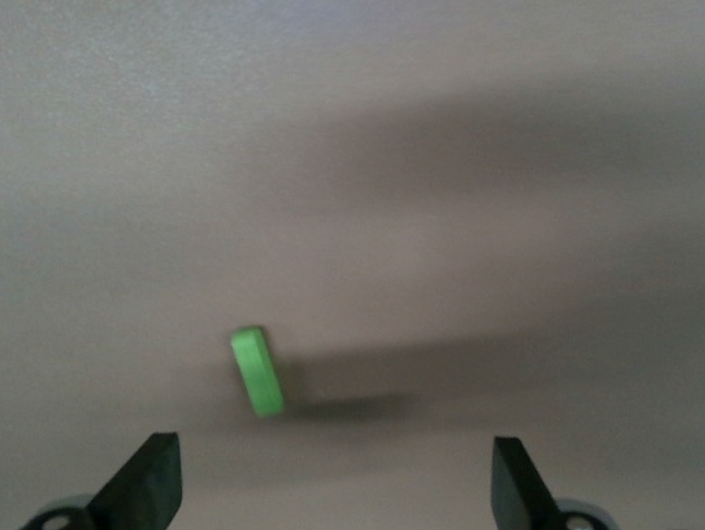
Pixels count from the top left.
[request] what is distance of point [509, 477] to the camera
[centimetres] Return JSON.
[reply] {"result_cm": 12.6}
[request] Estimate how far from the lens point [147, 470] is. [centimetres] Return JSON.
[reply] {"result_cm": 13.1}
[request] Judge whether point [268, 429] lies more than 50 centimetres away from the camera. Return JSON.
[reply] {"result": false}
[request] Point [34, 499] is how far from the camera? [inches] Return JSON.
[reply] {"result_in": 8.4}
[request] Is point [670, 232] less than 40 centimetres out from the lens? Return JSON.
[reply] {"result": true}
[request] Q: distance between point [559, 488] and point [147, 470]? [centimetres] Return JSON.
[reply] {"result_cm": 14.7}
